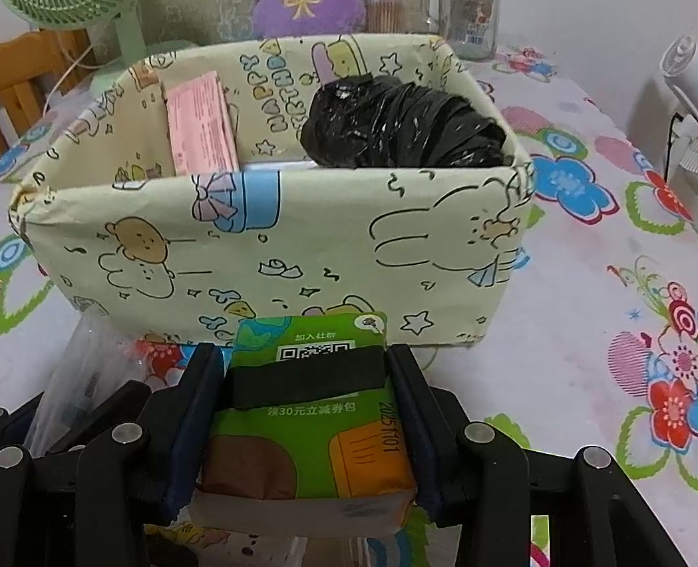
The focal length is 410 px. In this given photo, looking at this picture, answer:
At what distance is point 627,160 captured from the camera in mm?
305

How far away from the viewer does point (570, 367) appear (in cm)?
18.1

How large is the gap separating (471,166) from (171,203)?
3.80 inches

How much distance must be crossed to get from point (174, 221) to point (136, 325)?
7.4cm

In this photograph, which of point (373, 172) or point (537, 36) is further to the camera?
point (537, 36)

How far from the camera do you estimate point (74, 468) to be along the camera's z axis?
6.4cm

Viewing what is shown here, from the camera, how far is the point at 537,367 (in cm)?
18.3

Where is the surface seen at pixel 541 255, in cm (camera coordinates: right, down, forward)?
(11.7, -1.5, 22.9)

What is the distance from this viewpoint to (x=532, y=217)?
251 mm

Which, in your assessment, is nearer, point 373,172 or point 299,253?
point 373,172

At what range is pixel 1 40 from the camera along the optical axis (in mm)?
445

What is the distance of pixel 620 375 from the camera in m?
0.176

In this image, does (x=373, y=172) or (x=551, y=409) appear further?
(x=551, y=409)

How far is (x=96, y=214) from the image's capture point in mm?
118

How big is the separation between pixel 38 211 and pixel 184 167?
4.60 inches

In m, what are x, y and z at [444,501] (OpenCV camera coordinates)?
(0.019, 0.041, 0.069)

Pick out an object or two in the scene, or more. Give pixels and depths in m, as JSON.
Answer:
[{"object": "green tissue pack", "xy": [309, 420], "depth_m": 0.097}, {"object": "pink packet", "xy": [202, 123], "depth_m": 0.219}, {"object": "flowered bench", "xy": [638, 393], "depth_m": 0.168}, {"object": "cartoon-print box", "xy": [278, 253], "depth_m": 0.136}]

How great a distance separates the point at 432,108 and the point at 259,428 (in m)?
0.124
